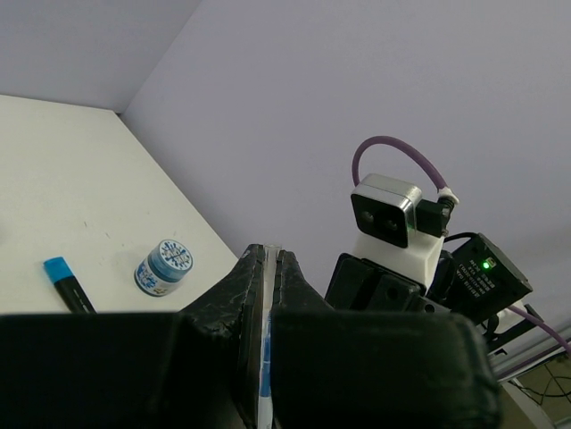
I'd like to know which is nearer the camera: the spot at [20, 149] or the spot at [235, 290].
spot at [235, 290]

I'd like to know which is nearer the camera: the spot at [154, 278] or the spot at [497, 372].
spot at [154, 278]

distance the spot at [20, 149] and the spot at [561, 99]
(Unit: cm) Just the number.
90.2

How far off is the spot at [550, 90] from whoever took this picture (cm)? Just the number.
59.4

the depth at the spot at [561, 99] (cm)? Just the number.
59.1

Check whether the distance from the camera to the spot at [53, 12] exceeds 130cm. True or false?
false

Calculate the distance from the spot at [497, 372] to the spot at [235, 290]. (Unit: cm) Just the number.
78.1

Measure how far the spot at [53, 12] and the spot at [154, 278] are from each other. (Unit: cm) Just the number.
46.1

